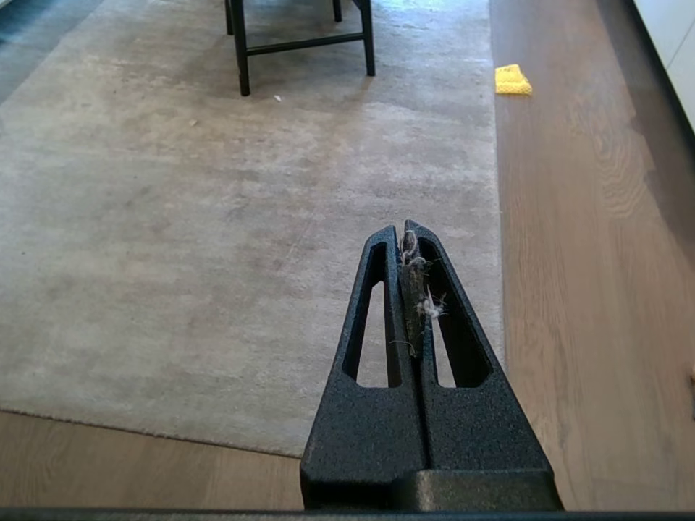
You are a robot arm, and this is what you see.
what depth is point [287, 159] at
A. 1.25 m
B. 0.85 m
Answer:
A.
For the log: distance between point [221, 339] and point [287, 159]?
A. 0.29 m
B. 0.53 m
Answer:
B.
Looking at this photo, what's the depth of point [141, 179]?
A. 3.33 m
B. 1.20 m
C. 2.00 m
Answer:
B.
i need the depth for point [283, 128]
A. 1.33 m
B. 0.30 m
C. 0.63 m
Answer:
A.
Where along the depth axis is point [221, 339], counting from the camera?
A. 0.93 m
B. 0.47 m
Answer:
A.
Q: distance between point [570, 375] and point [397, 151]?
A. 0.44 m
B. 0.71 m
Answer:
B.
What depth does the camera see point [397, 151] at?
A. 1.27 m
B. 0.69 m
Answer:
A.
